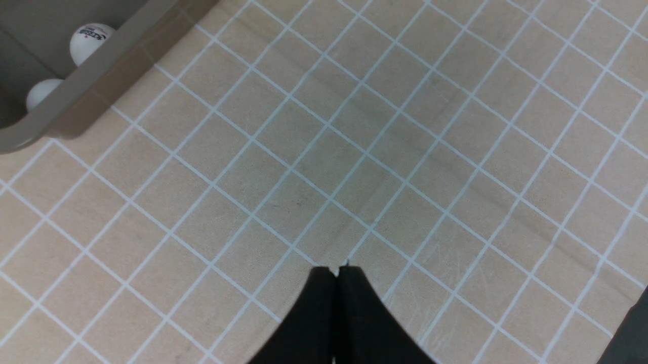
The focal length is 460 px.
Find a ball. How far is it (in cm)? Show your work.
Position in the image: (93, 33)
Edge pixels: (71, 54), (102, 24)
Span in the image = sqrt((102 - 71)^2 + (54 - 24)^2) = 43 px
Real span ≈ 3.0 cm
Depth = focal length * real span / span in the image = 460 * 3.0 / 43 = 32.1 cm
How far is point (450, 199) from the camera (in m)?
0.36
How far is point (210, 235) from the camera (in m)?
0.34
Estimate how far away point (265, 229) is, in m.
0.34
